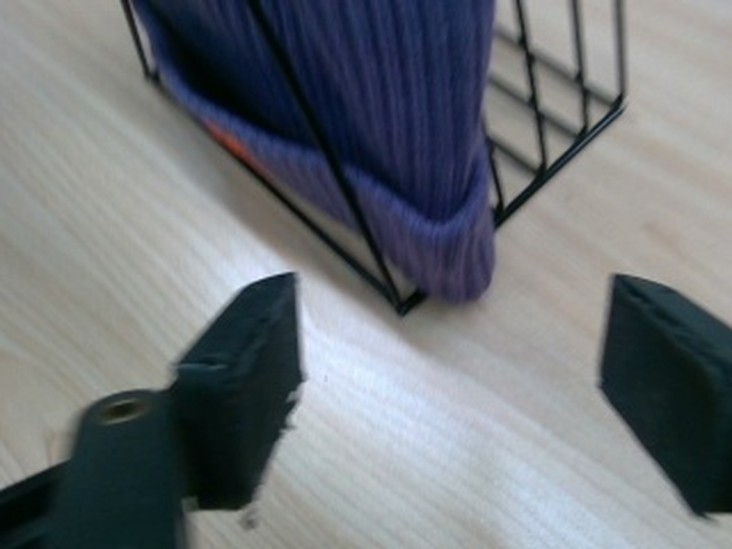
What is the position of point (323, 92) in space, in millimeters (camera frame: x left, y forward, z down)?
(11, 136, -49)

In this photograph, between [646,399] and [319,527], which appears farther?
[319,527]

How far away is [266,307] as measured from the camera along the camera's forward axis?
0.277ft

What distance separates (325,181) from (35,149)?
0.562ft

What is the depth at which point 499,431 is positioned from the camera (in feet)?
0.582

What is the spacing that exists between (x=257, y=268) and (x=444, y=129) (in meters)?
0.121

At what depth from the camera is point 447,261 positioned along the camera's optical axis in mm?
157

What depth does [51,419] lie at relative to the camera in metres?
0.192

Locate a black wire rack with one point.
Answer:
[406,303]

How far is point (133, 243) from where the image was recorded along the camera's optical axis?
225 mm

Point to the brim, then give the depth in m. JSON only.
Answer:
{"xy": [444, 245], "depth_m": 0.148}

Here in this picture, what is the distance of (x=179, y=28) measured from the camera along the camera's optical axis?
0.648 feet

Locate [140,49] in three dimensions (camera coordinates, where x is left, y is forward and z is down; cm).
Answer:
(12.0, 27.6, -12.1)

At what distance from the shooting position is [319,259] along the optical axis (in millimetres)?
215

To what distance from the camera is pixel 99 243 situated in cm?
22.6

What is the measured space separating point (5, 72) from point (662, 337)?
335 mm

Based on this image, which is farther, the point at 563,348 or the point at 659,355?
the point at 563,348

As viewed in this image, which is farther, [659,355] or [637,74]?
[637,74]

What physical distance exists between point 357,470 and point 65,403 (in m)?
0.112
